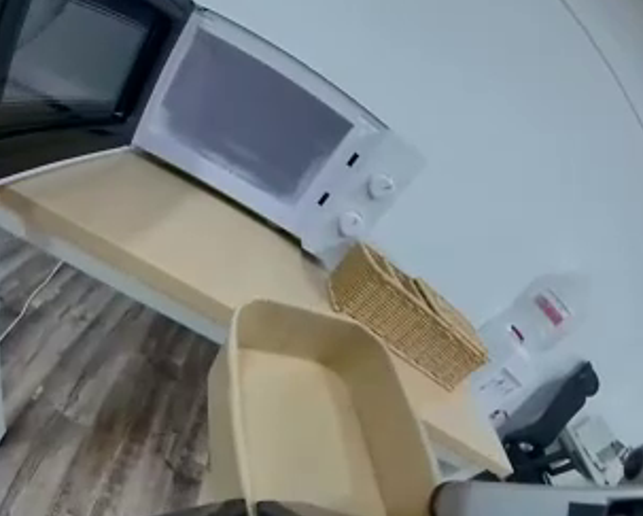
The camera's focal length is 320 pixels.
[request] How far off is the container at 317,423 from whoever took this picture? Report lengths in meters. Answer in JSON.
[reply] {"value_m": 0.162}
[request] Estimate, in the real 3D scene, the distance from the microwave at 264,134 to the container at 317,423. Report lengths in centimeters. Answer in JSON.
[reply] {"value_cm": 47.2}
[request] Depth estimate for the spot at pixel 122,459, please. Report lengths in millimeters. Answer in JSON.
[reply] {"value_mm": 667}
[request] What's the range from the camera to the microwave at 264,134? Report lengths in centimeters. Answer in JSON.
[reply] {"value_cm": 52.2}
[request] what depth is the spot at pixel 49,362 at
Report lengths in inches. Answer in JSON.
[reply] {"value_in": 29.0}
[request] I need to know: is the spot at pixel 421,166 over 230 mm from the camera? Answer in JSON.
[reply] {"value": true}
